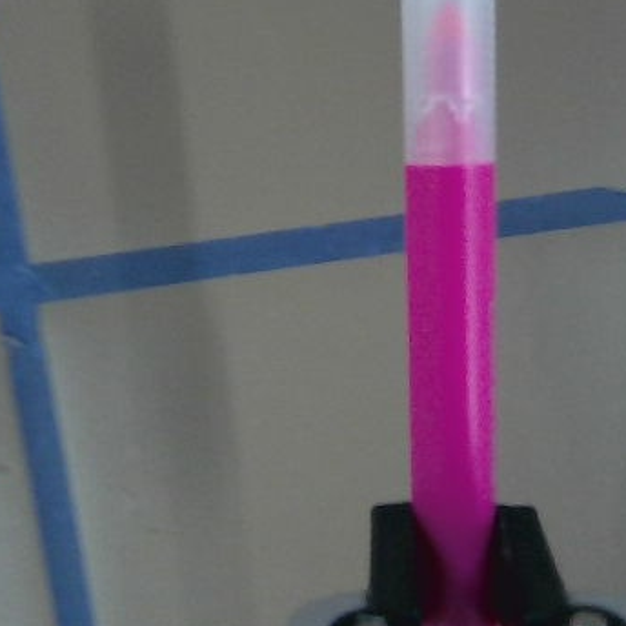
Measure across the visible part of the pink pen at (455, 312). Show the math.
Real size: about 1.4 cm
Edges: (409, 314), (491, 312)
Size in the image = sqrt((491 - 409)^2 + (314 - 312)^2) = 82 px
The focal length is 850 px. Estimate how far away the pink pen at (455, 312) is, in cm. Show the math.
Distance = focal length * real size / size in the image = 850 * 1.4 / 82 = 14.5 cm
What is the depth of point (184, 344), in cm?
21.8
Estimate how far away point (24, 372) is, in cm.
21.5
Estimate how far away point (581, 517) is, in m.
0.232
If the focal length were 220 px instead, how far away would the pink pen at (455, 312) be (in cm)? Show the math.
Distance = focal length * real size / size in the image = 220 * 1.4 / 82 = 3.8 cm
